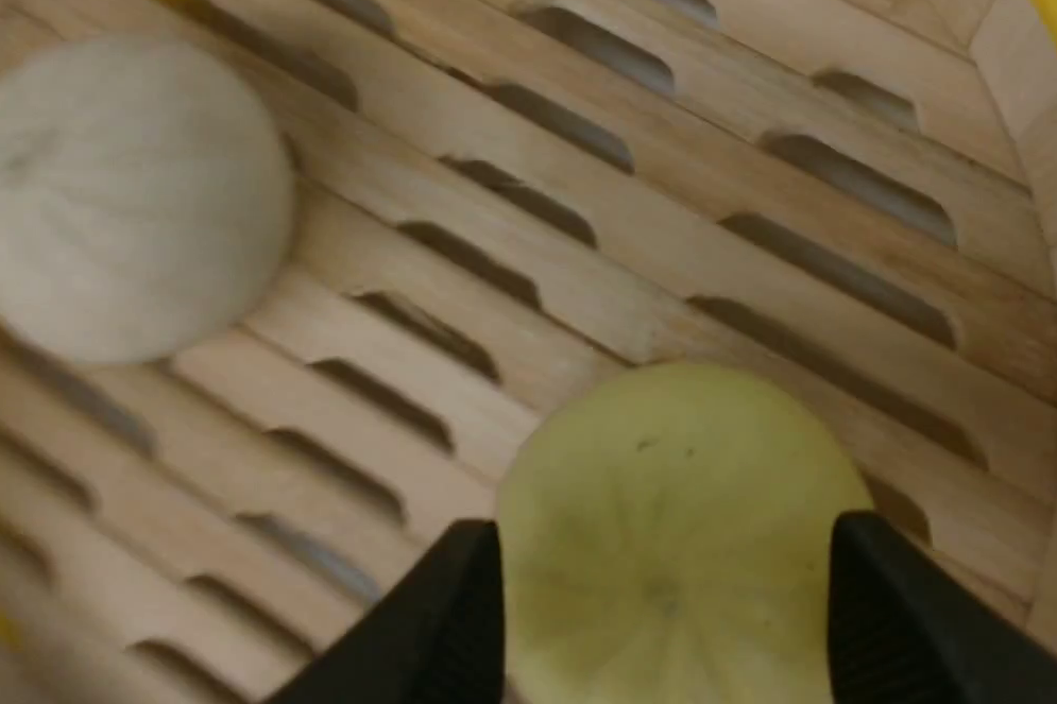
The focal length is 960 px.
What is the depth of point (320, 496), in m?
0.170
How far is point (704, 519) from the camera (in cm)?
12.5
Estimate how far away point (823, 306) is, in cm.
16.1
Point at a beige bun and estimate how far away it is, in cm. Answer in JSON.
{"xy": [114, 195], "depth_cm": 14.9}
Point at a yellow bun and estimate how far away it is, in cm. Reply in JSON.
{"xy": [676, 491], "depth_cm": 12.6}
